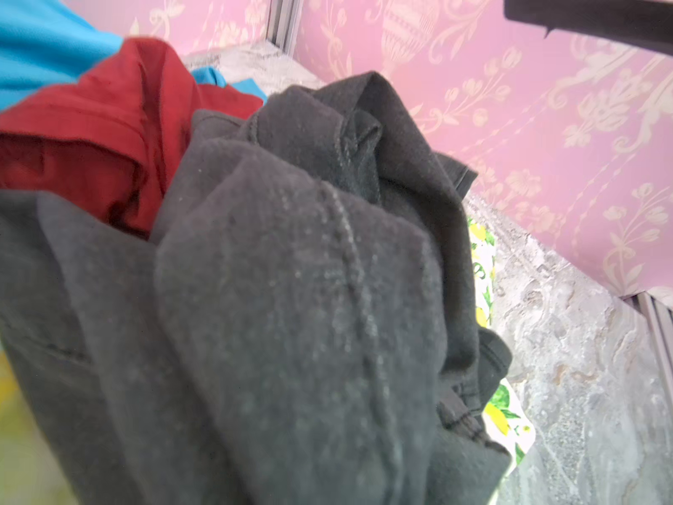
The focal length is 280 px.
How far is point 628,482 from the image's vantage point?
25.4cm

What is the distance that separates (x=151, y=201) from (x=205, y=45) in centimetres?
37.3

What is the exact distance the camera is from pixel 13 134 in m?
0.127

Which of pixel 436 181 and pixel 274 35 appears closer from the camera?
pixel 436 181

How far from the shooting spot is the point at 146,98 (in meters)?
0.180

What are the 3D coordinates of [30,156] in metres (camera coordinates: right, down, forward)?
(-0.145, -0.042, 0.133)

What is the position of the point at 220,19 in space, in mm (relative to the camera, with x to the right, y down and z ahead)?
(-168, -317, 408)

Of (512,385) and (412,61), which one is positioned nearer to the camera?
(512,385)

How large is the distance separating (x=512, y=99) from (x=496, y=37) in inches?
3.13

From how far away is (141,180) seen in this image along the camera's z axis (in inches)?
6.28

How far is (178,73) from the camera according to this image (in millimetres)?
208

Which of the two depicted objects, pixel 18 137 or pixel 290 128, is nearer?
pixel 290 128

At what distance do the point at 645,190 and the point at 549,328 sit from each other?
244 mm

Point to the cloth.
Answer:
(308, 284)

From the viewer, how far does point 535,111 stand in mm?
395

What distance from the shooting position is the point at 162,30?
0.351 meters

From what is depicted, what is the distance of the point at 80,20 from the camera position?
0.231m

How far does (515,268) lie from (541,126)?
20.1cm
